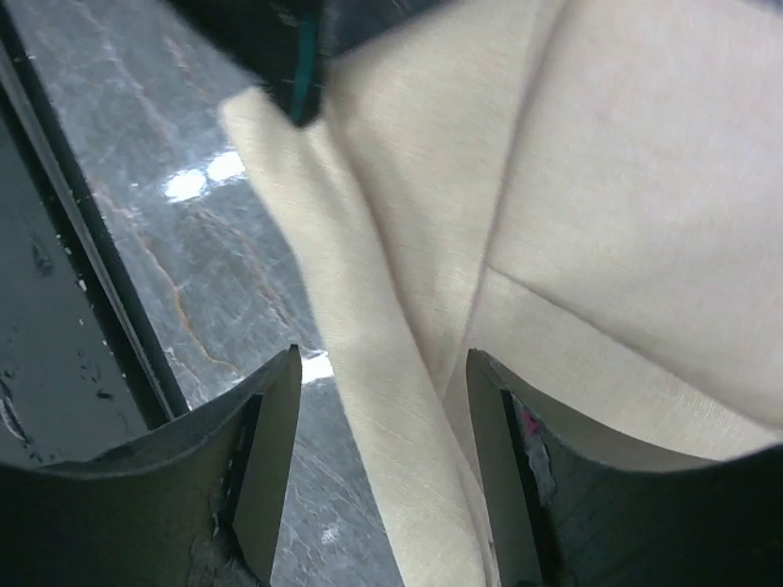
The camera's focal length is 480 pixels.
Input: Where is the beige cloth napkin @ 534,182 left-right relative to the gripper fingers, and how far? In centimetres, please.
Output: Something like 6.4 centimetres right.
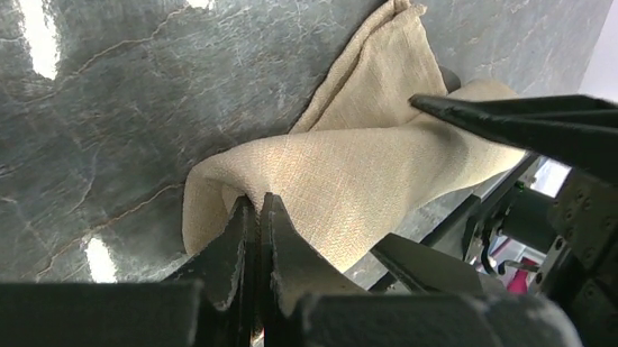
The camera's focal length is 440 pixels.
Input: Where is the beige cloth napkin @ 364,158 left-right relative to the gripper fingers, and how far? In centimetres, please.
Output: Something like 4.1 centimetres right.
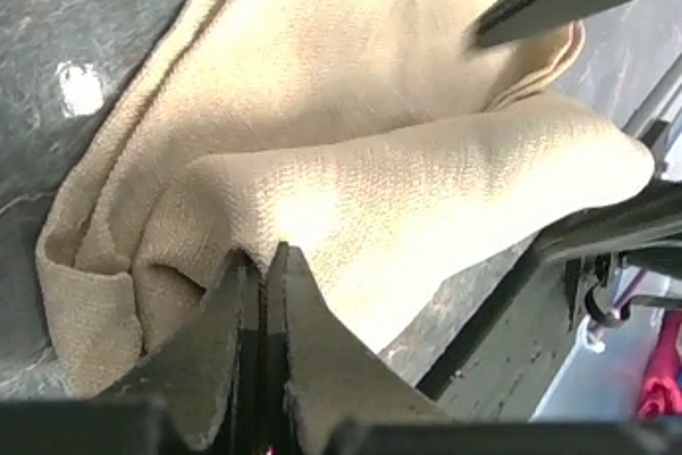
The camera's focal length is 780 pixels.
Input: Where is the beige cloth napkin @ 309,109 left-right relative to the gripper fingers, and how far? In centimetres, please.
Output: Something like 1.1 centimetres right.
